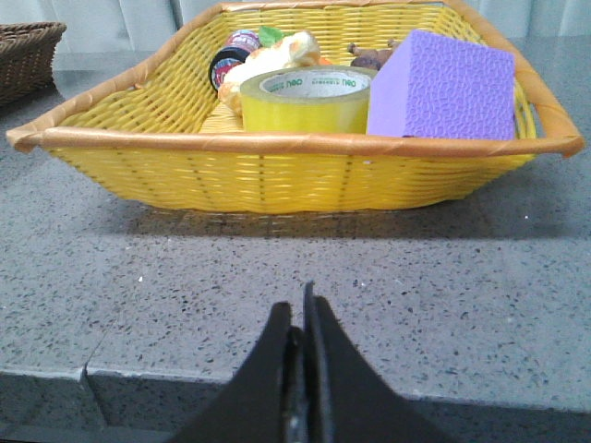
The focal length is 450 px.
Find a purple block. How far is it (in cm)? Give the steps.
Pixel: (441, 87)
Opposite edges: (372, 82), (512, 86)
Span in pixels = √((512 − 372)² + (86 − 82)²) = 140 px
Physical span ≈ 7.9 cm
Depth = focal length × physical span / span in pixels = 450 × 7.9 / 140 = 25.4 cm
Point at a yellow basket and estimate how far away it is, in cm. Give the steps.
Pixel: (199, 163)
Opposite edges: (42, 115), (554, 97)
Span in pixels = √((554 − 42)² + (115 − 97)²) = 512 px
Physical span ≈ 29.1 cm
Depth = focal length × physical span / span in pixels = 450 × 29.1 / 512 = 25.6 cm
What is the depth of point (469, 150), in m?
0.228
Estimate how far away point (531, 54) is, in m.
0.585
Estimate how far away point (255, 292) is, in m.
0.227
